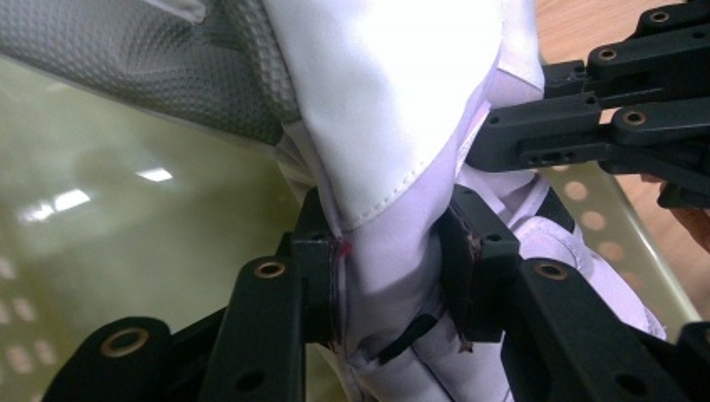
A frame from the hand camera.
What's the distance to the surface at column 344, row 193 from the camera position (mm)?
71 millimetres
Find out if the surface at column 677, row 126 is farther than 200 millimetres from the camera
no
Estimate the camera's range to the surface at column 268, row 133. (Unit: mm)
81 millimetres
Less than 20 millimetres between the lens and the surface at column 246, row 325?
no
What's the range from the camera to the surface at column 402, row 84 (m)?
0.067 metres
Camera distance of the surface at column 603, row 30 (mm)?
345 millimetres
